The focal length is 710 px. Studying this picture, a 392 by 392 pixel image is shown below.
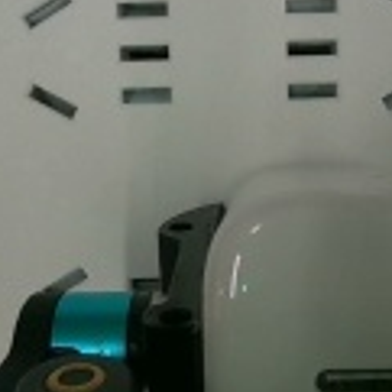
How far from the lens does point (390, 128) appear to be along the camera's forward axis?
0.106 m

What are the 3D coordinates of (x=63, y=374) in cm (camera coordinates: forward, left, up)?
(7.3, 1.4, -1.8)

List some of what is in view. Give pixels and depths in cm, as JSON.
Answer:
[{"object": "white USB charger", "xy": [358, 387], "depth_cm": 6.8}, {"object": "power strip", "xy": [212, 79], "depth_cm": 10.7}]

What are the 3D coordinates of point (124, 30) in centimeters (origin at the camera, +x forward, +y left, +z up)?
(10.8, 1.0, 2.5)

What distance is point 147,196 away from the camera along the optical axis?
0.110 m

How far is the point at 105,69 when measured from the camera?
108mm

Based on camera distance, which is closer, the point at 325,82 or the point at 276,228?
the point at 276,228

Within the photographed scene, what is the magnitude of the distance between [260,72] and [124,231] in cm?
3.2

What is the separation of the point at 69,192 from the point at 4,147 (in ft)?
0.039

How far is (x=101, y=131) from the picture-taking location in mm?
109

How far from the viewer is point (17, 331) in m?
0.084

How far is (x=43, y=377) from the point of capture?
7.3 cm

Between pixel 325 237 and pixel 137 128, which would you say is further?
pixel 137 128

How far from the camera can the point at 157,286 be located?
0.339 ft

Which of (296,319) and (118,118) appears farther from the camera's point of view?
(118,118)

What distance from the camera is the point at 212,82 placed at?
0.352 feet

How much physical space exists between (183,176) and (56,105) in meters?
0.022
